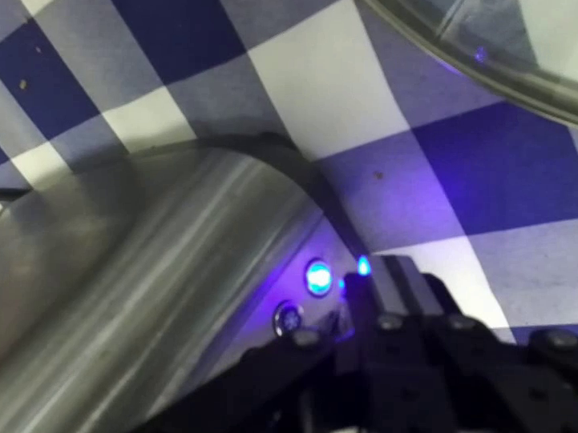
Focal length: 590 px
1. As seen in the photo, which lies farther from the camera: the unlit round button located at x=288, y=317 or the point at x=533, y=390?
The unlit round button located at x=288, y=317
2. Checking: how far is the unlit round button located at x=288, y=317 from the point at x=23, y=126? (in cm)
17.7 centimeters
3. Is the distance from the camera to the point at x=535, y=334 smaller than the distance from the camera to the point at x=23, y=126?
Yes
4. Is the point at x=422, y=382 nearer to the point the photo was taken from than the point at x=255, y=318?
Yes
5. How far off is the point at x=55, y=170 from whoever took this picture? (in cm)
28.6 centimeters
